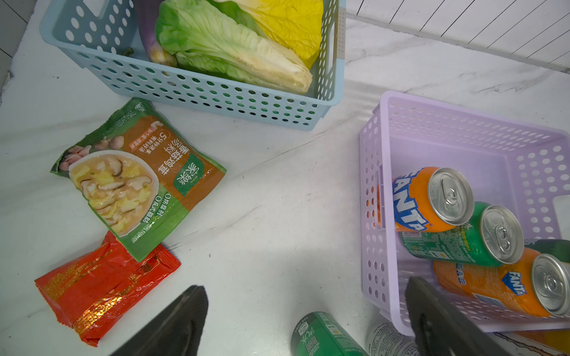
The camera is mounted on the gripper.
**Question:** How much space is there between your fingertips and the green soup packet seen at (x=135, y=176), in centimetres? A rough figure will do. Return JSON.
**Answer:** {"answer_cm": 23}

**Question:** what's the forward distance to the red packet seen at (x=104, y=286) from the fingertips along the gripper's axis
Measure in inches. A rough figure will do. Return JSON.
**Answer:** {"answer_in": 3}

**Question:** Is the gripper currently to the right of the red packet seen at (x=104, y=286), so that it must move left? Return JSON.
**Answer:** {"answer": true}

